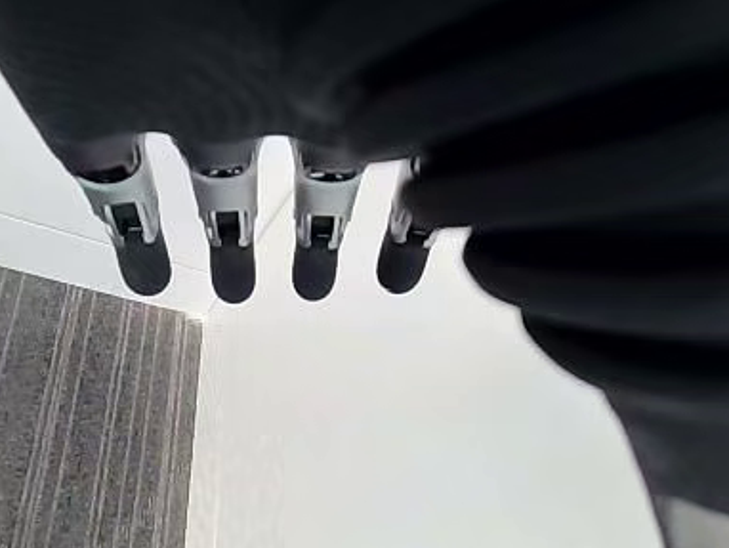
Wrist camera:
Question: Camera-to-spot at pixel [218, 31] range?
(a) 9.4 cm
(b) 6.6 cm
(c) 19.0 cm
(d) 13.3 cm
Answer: (b)

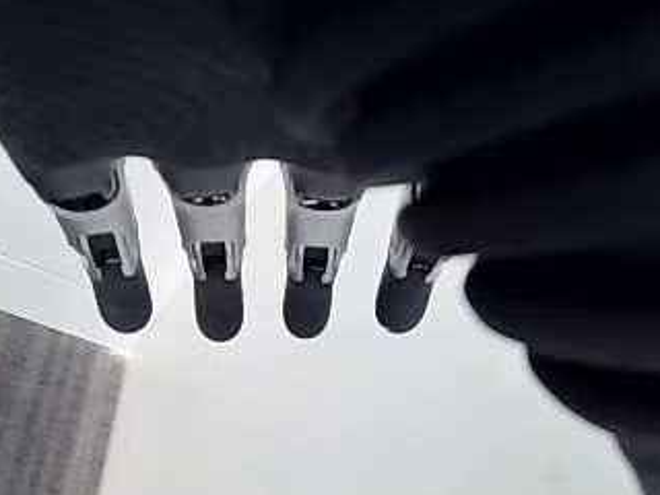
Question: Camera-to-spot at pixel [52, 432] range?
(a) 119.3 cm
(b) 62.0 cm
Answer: (b)

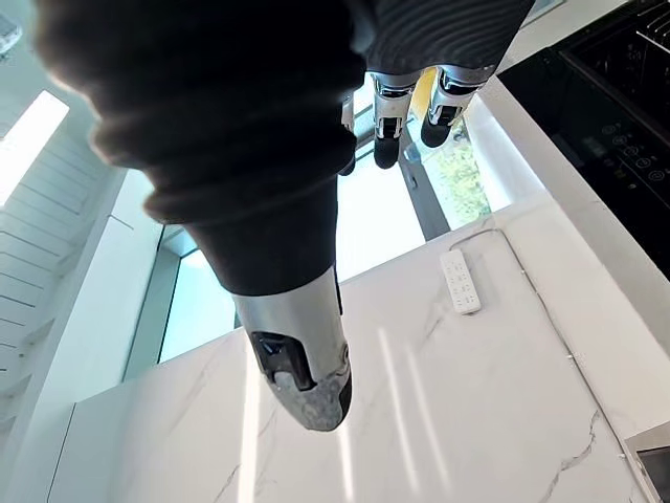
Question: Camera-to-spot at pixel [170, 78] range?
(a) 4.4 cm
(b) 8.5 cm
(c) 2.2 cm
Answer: (a)

